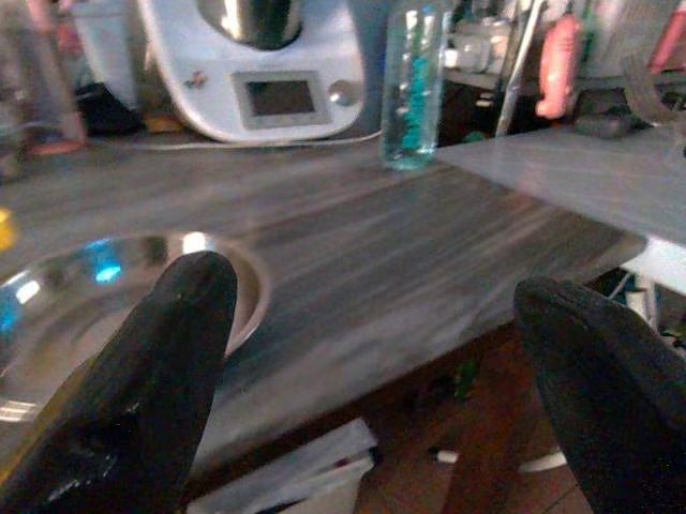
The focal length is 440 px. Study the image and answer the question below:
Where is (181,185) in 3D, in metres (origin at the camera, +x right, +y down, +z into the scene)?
(-0.182, -0.078, 0.477)

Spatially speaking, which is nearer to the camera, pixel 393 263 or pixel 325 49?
pixel 393 263

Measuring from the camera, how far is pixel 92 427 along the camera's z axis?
5.5 cm

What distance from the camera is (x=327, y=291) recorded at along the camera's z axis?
30.9cm

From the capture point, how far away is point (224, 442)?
208 mm

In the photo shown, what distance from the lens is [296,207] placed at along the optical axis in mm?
435

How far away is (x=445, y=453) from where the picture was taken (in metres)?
0.943

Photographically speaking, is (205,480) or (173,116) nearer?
(205,480)

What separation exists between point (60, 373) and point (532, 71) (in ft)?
2.456

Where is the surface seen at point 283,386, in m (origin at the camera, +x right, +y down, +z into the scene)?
(-0.034, 0.070, 0.234)

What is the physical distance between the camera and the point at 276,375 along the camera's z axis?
0.787ft

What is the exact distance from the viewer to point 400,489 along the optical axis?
90.5cm

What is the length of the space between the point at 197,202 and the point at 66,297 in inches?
7.48

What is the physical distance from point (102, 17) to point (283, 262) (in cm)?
52.2

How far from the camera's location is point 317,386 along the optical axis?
23.6cm

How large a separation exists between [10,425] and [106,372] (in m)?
0.185

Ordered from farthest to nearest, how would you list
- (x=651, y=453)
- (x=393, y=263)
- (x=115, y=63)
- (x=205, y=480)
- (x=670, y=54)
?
(x=670, y=54), (x=115, y=63), (x=393, y=263), (x=205, y=480), (x=651, y=453)

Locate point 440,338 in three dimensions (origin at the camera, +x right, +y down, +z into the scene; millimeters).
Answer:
(58, 52, 274)

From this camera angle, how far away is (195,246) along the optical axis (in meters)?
0.305

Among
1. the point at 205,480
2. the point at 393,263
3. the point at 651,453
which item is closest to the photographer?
the point at 651,453

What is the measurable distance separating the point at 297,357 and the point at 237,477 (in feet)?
0.224

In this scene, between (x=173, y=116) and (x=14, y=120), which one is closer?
(x=14, y=120)

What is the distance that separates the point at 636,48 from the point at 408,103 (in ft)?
2.139
